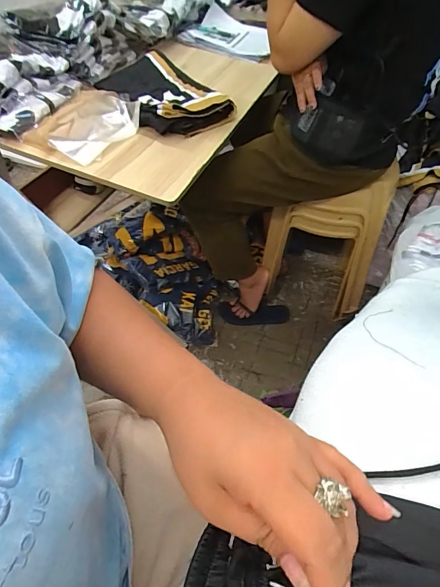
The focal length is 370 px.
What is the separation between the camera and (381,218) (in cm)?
98.0

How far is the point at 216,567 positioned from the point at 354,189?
2.776 ft

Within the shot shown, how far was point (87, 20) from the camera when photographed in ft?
2.92

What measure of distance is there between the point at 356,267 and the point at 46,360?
1.04m

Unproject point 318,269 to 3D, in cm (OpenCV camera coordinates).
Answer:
(38.9, -9.5, 145.3)

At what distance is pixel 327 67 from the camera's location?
0.74 metres

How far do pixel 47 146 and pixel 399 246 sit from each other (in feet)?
2.79

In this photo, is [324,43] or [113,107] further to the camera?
[113,107]

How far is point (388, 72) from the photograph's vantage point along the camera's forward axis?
27.73 inches

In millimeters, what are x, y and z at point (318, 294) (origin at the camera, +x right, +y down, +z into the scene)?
(365, 5, 1371)

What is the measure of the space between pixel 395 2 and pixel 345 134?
31.6 cm

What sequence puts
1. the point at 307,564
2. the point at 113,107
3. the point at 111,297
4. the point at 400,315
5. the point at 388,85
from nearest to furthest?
1. the point at 307,564
2. the point at 111,297
3. the point at 400,315
4. the point at 388,85
5. the point at 113,107

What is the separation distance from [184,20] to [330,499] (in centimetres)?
138.6

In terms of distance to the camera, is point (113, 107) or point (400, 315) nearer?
point (400, 315)

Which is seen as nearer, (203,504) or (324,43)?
(203,504)

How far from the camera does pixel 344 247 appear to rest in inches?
57.70

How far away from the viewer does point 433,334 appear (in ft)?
1.21

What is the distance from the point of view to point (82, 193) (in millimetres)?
1166

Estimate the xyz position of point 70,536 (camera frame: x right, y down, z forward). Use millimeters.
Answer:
(-79, 129, 196)

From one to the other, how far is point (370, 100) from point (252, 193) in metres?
0.31

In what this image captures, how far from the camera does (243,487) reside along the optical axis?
180mm

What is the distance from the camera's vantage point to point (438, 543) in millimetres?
229

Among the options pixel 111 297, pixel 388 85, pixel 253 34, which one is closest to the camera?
pixel 111 297
